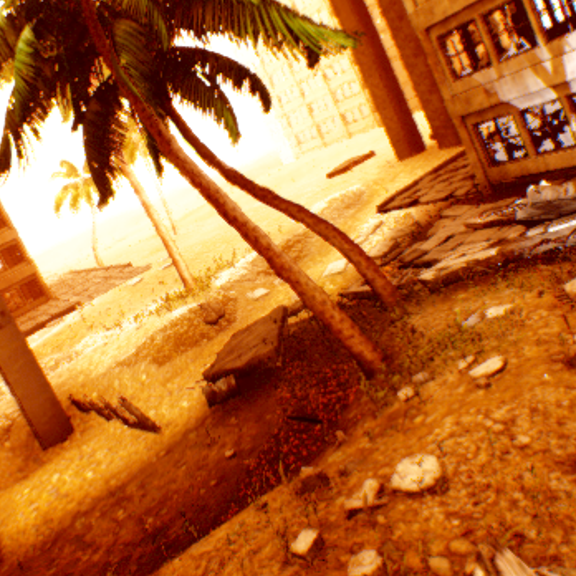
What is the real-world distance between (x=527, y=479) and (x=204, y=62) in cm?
1087

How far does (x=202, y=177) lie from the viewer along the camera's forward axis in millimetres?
9609

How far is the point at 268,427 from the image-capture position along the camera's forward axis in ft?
39.3

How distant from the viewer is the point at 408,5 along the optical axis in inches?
668

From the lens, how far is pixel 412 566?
16.2ft

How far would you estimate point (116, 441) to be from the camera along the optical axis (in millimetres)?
16013

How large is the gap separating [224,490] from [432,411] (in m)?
4.87

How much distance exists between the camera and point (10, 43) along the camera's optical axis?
33.6 feet

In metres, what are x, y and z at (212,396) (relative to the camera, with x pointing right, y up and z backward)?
(-2.04, -2.75, -13.86)

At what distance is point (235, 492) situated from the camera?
10.1 m

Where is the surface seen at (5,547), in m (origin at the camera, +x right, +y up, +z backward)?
(-7.16, -6.51, -13.00)

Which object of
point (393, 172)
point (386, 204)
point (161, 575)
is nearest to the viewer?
point (161, 575)

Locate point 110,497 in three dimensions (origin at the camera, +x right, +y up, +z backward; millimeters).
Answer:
(-4407, -5068, -12883)

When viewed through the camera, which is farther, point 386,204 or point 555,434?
point 386,204

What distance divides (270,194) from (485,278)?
488cm

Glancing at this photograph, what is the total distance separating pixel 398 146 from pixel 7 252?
3537cm

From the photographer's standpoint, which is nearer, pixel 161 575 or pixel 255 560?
pixel 255 560

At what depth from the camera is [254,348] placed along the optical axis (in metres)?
15.2

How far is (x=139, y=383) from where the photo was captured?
18.9 m

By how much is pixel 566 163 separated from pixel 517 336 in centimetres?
1062

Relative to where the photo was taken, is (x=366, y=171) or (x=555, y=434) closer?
(x=555, y=434)

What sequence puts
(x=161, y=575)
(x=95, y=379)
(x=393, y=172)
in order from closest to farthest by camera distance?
(x=161, y=575) → (x=95, y=379) → (x=393, y=172)

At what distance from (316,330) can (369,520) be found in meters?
9.08
